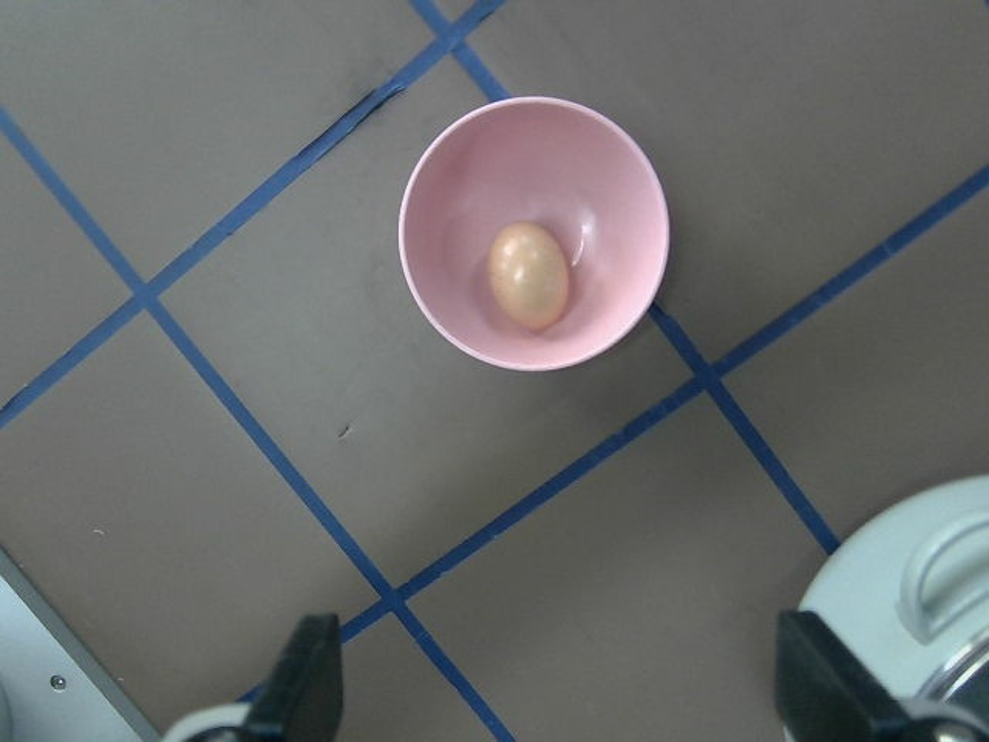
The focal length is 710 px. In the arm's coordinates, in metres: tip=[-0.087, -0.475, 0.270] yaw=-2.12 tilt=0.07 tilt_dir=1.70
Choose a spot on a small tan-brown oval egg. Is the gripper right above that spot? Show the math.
Small tan-brown oval egg: pixel (527, 263)
Where the gripper would land: (544, 402)
Gap right in the picture ≈ -0.009 m
Gap up in the picture ≈ 0.081 m
Picture right, in the arm's axes = (cos(yaw), sin(yaw)) = (cos(-2.12), sin(-2.12)) = (-0.522, -0.853)
Picture up, in the arm's axes = (-sin(yaw), cos(yaw)) = (0.853, -0.522)
Move = gap right × picture right + gap up × picture up = -0.009 × (-0.522, -0.853) + 0.081 × (0.853, -0.522) = (0.074, -0.035) m
Goal = tip + move = (-0.087, -0.475) + (0.074, -0.035) = (-0.013, -0.510) m
Distance to move = √(0.074² + (-0.035)²) = 0.082 m
Lined up (within 0.02 m)? 0.082 ≥ 0.02, so no
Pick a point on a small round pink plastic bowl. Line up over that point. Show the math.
Small round pink plastic bowl: pixel (544, 161)
Where the gripper would land: (544, 402)
Gap right in the picture ≈ 0.001 m
Gap up in the picture ≈ 0.137 m
Picture right, in the arm's axes = (cos(yaw), sin(yaw)) = (cos(-2.12), sin(-2.12)) = (-0.522, -0.853)
Picture up, in the arm's axes = (-sin(yaw), cos(yaw)) = (0.853, -0.522)
Move = gap right × picture right + gap up × picture up = 0.001 × (-0.522, -0.853) + 0.137 × (0.853, -0.522) = (0.116, -0.072) m
Goal = tip + move = (-0.087, -0.475) + (0.116, -0.072) = (0.029, -0.547) m
Distance to move = √(0.116² + (-0.072)²) = 0.137 m
Lined up to begin with (within 0.02 m)? 0.137 ≥ 0.02, so no
